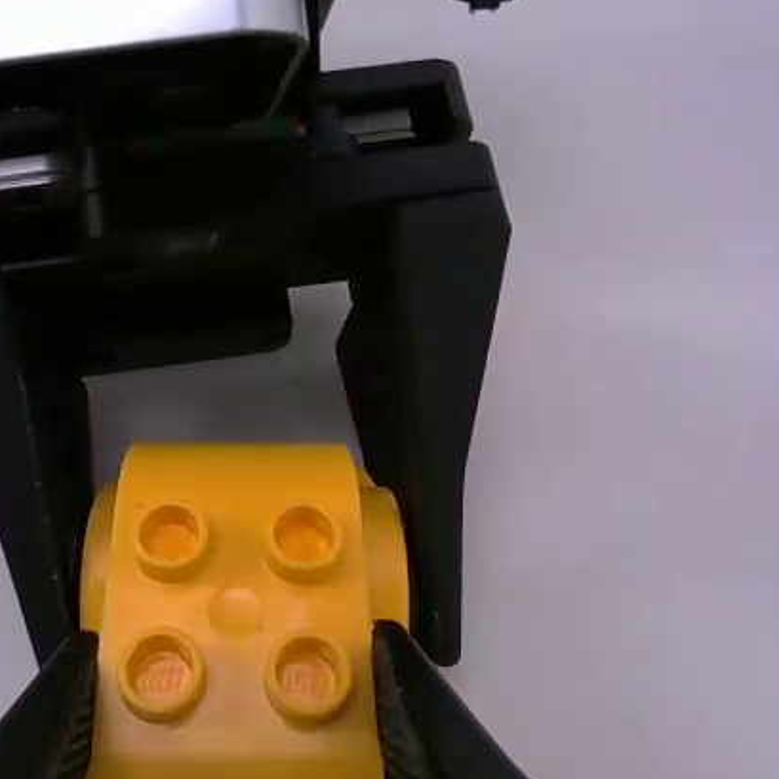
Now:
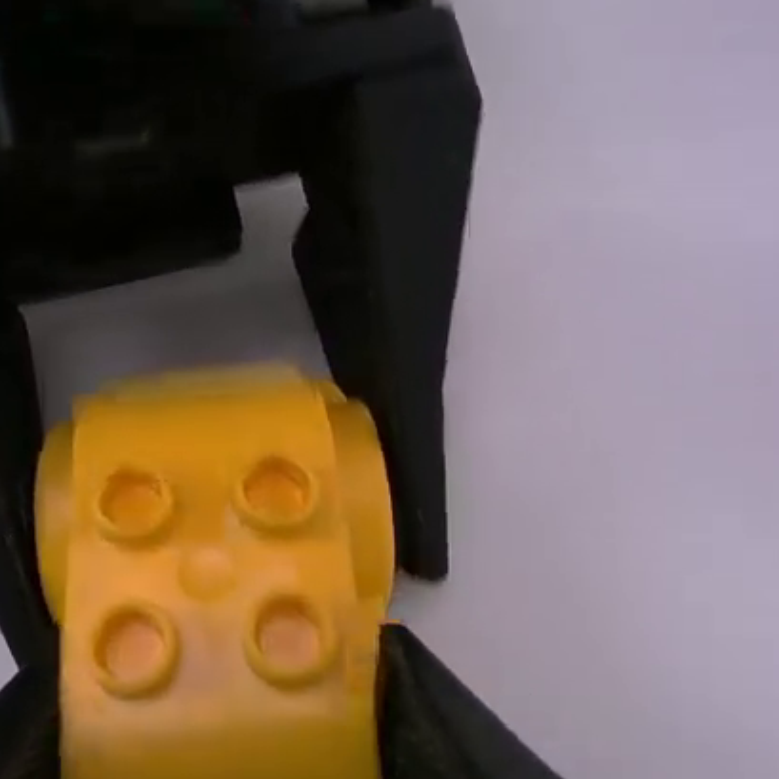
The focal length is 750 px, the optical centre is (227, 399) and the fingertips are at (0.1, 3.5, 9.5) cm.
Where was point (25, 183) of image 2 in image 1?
[105, 268]
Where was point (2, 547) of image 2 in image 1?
[48, 582]
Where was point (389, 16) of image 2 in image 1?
[432, 149]
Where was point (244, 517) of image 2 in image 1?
[273, 560]
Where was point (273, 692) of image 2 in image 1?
[290, 727]
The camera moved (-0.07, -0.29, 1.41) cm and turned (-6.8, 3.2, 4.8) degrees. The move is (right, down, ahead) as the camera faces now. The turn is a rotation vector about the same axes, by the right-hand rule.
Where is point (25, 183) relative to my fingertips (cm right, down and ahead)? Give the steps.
In image 1: (105, 268)
Lens distortion: small
Without the rotation = (105, 268) rotated by (6.8, -3.2, -4.8) degrees = (43, 185)
Shift in x = 43 - 25 = 18 px
Pixels from centre = 43 - 227 = -184 px
Depth = (focal length * move right - pixels from centre * move ahead) / shift = (750 * (-0.07) - (-184) * 1.41) / 18 = (-52.5 - (-259.44)) / 18 = 206.94 / 18 = 11.5 cm
Right of the camera = (x - centre x) * depth / focal length = (25 - 227) * 11.5 / 750 = -3.1 cm
Down from the camera = (y - centre y) * depth / focal length = (183 - 399) * 11.5 / 750 = -3.3 cm
From the fingertips = (right, down, depth) - fingertips = (-3.1, -3.3, 11.5) - (0.1, 3.5, 9.5) = (-3.2, -6.8, 2.0) cm
Would closing now pinch that exact spot? no
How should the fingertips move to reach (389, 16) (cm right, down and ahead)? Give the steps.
In image 1: (432, 149)
Lens distortion: small, but the shift is too small to rely on once the turn is undone
Depth by eye ≈ 10.5 cm
Right of the camera = (x - centre x) * depth / focal length = (389 - 227) * 10.5 / 750 = 2.3 cm
Down from the camera = (y - centre y) * depth / focal length = (16 - 399) * 10.5 / 750 = -5.4 cm
From the fingertips = (right, down, depth) - fingertips = (2.3, -5.4, 10.5) - (0.1, 3.5, 9.5) = (2.2, -8.9, 1.0) cm
Would closing now pinch that exact spot? no
